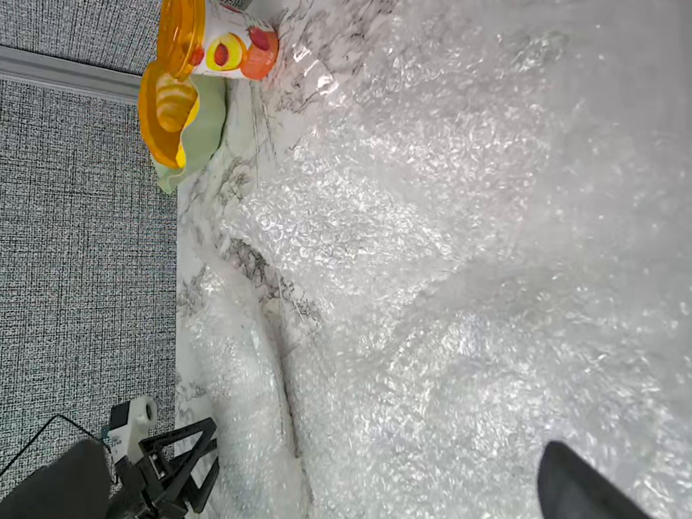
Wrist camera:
* **the bubble wrap seen at x=606, y=229 from gripper fingertips:** 17.4 cm
